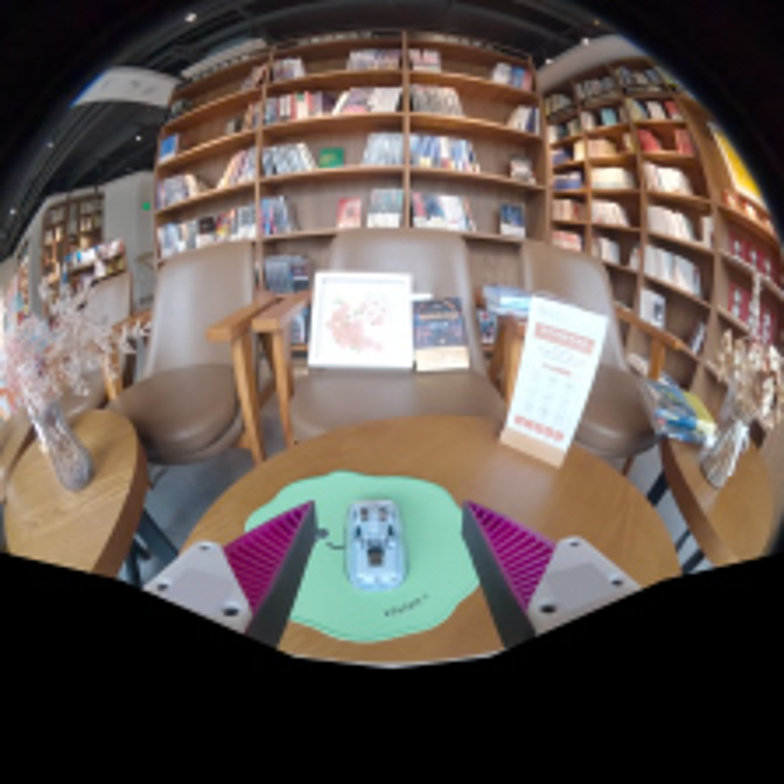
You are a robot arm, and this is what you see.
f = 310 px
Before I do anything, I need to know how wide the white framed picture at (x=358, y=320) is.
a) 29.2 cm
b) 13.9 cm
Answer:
a)
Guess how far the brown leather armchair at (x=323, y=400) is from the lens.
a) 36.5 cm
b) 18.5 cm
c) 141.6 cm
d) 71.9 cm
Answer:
d)
